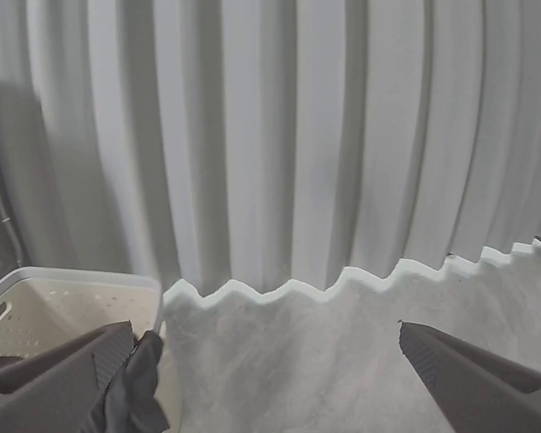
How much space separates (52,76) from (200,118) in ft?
1.459

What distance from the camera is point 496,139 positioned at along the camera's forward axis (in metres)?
0.826

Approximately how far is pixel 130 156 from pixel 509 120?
1224 millimetres

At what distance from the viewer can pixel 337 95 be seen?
2.320 feet

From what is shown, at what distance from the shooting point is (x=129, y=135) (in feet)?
2.278

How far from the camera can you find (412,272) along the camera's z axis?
3.474ft

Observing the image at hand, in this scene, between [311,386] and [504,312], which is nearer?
[311,386]

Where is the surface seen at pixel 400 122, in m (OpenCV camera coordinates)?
(0.385, -0.271, 0.777)

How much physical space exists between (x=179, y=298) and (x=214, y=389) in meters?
0.381

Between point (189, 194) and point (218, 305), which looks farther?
point (218, 305)

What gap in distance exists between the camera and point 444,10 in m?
0.660

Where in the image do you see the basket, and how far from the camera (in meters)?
(50, 304), 0.537 meters

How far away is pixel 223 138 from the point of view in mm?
789

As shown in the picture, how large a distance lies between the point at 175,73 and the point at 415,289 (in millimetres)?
1044

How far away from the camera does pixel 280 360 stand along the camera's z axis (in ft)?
2.447

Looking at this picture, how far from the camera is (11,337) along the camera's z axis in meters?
0.449

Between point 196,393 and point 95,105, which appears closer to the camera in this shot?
point 196,393

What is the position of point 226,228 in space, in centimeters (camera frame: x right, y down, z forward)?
(-13.8, 3.8, 91.4)
